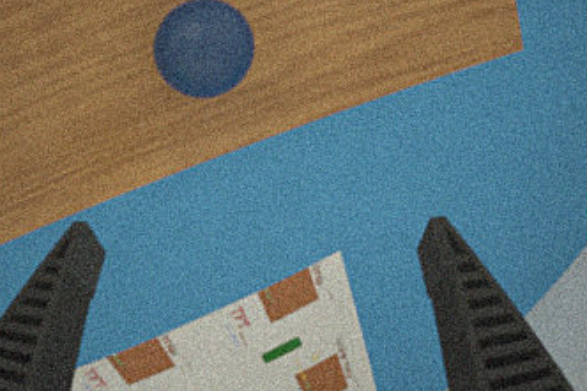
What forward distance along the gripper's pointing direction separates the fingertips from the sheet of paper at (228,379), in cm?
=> Still 2.0 centimeters.
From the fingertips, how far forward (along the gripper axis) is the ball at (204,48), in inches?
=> About 4.2 inches along the axis.
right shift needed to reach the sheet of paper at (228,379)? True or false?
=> False.
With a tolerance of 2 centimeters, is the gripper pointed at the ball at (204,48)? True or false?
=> False.
